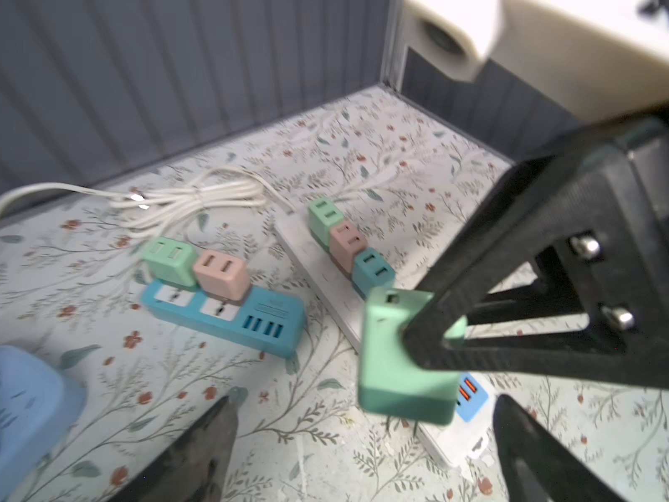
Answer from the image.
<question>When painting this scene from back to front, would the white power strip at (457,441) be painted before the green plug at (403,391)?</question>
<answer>yes</answer>
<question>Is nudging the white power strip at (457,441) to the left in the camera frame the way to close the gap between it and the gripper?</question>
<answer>yes</answer>
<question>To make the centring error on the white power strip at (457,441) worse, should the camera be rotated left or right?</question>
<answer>left</answer>
